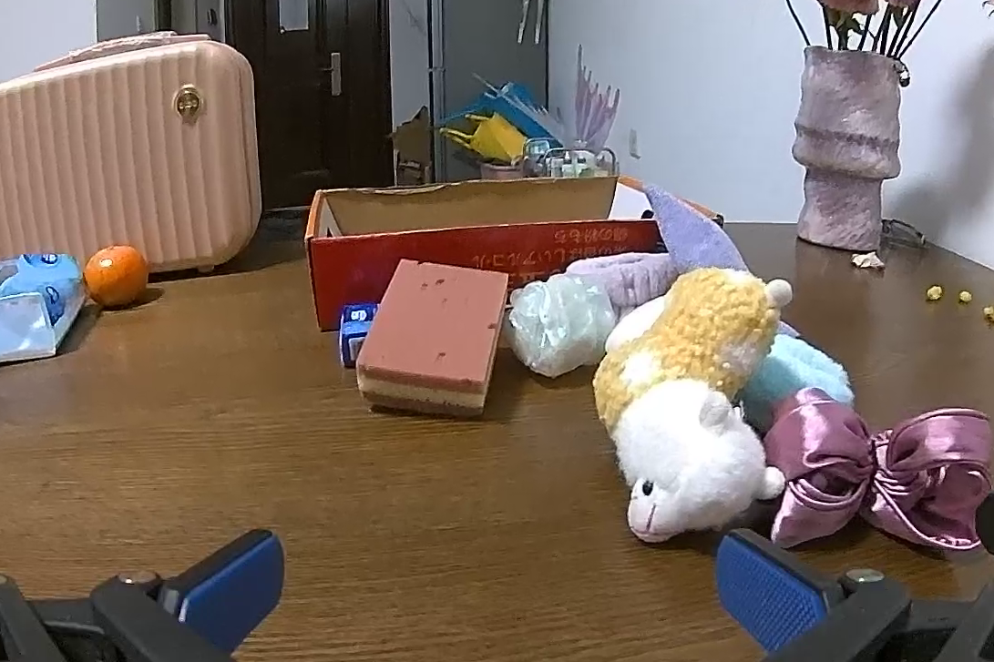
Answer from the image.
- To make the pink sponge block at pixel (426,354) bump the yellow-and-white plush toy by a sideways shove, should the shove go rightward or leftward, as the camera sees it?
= rightward
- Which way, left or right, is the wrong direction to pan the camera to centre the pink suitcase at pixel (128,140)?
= right
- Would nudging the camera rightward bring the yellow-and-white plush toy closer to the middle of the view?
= yes
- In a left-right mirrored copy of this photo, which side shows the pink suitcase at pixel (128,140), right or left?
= right
